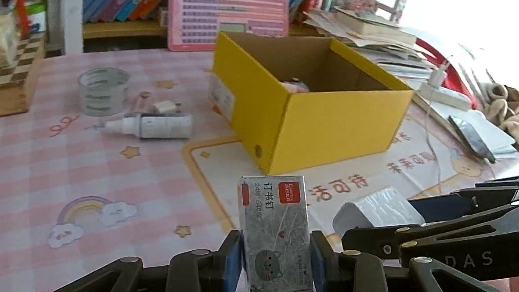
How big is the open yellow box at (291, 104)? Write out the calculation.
Real size ≈ 29.4 cm
Endpoints: (217, 101), (406, 111)
Apparent size = √((406 − 217)² + (111 − 101)²) = 189 px
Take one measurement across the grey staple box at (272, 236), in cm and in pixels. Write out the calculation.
Real size ≈ 2.8 cm
Endpoints: (243, 239), (309, 233)
Apparent size = √((309 − 243)² + (239 − 233)²) = 66 px
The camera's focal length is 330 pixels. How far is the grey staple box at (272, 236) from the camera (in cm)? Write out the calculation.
Distance from the camera = focal length × real size ÷ apparent size = 330 × 2.8 ÷ 66 = 14.0 cm
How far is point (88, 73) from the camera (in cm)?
44.1
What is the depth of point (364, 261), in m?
0.09
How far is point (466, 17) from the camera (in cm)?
158.1
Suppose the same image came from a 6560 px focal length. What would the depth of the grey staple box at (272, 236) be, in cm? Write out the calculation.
Distance from the camera = focal length × real size ÷ apparent size = 6560 × 2.8 ÷ 66 = 278.3 cm
